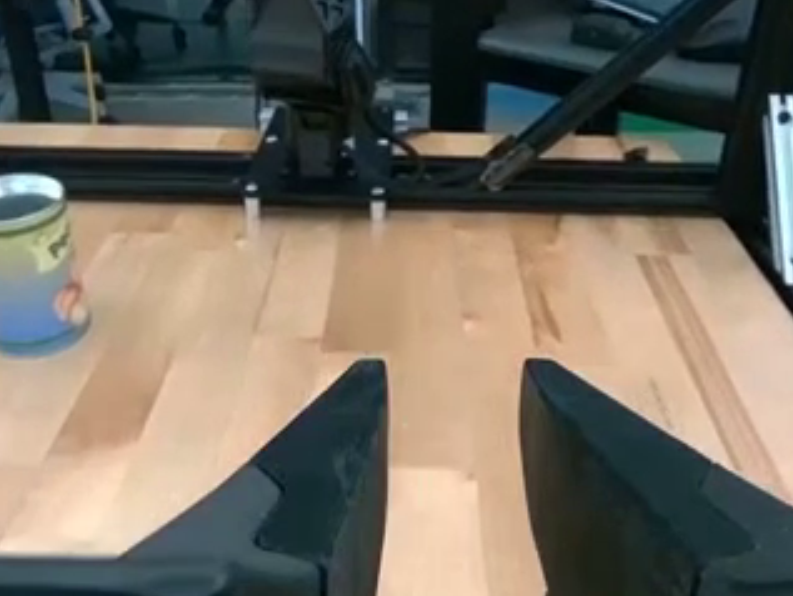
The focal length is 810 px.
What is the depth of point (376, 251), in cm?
64.6
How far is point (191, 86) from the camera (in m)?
3.466
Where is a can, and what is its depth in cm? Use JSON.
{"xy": [8, 211], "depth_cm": 49.4}
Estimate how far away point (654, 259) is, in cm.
63.9
